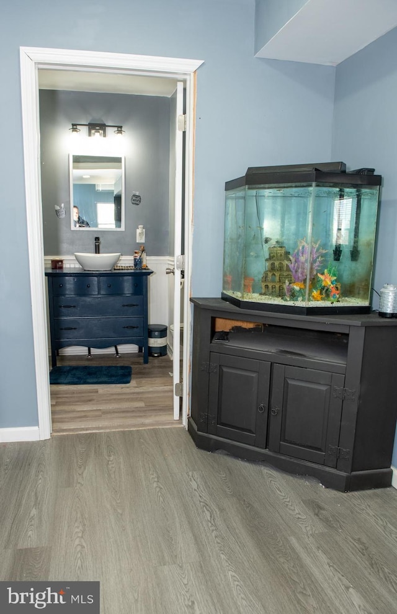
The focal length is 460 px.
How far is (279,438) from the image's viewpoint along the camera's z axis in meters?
2.54

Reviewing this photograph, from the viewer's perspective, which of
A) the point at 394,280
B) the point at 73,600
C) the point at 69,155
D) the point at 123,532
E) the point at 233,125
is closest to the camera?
the point at 73,600

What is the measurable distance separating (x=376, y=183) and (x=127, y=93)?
3.31 m

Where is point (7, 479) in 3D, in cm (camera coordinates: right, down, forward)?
(-101, 91, 245)

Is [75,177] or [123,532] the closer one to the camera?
[123,532]

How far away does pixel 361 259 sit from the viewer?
2430 mm

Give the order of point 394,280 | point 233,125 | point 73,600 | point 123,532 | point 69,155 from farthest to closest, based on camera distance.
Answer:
point 69,155 → point 233,125 → point 394,280 → point 123,532 → point 73,600

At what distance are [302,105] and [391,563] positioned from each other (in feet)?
8.41

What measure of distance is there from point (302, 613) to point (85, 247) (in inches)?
158

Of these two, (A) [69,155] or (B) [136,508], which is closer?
(B) [136,508]

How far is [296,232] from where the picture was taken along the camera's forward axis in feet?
7.82

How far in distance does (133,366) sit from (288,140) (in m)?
2.61

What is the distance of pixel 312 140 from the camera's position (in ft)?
9.82

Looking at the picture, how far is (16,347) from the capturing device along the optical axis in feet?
9.23

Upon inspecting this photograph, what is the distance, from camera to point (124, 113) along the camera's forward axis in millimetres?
4812

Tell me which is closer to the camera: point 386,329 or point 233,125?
point 386,329

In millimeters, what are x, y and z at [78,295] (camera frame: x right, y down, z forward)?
(-1158, -111, 4453)

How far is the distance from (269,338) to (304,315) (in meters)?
0.40

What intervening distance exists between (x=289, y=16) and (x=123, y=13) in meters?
0.97

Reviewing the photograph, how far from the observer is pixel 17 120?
8.57 feet

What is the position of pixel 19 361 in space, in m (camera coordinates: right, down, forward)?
(-1.10, 0.33, 2.83)

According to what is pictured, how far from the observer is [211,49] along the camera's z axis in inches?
109

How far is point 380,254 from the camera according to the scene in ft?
8.26
